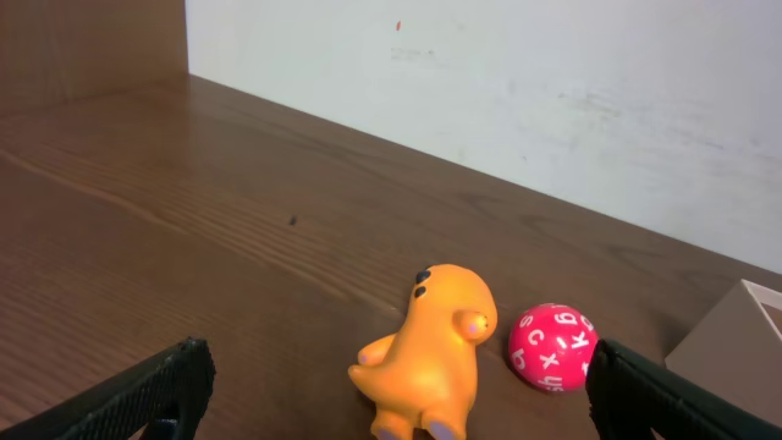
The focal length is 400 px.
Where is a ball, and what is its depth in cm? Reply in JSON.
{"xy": [552, 342], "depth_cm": 28.1}
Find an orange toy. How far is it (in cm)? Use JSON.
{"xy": [417, 372], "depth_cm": 22.2}
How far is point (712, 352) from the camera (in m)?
0.31
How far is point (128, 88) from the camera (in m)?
0.59
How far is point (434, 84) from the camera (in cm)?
57.1
